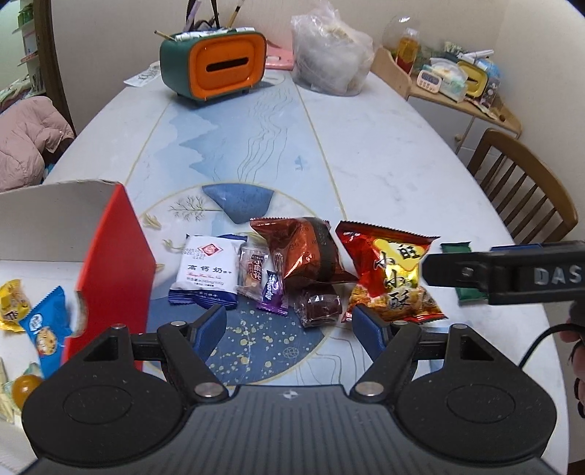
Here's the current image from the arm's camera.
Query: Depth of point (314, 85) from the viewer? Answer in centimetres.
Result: 57.1 cm
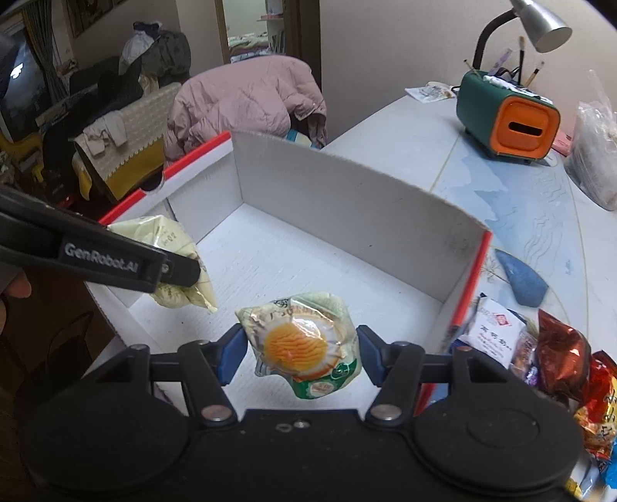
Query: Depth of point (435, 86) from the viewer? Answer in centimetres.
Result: 66.1 cm
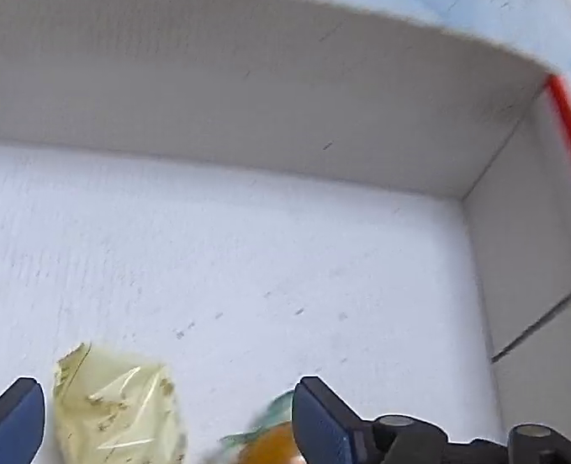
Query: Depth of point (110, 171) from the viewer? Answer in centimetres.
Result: 30.6 cm
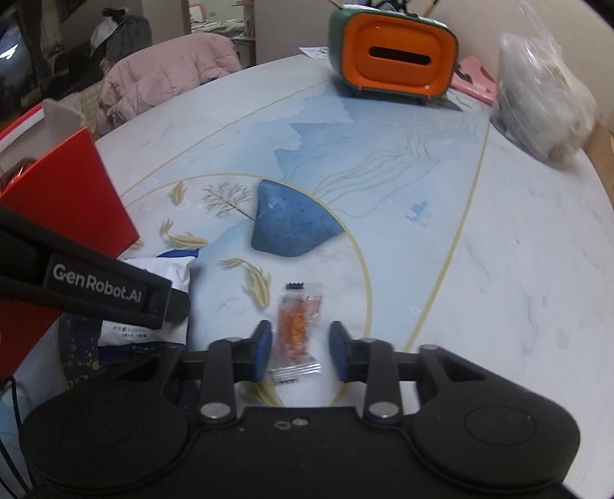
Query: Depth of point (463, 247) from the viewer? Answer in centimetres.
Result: 21.3 cm
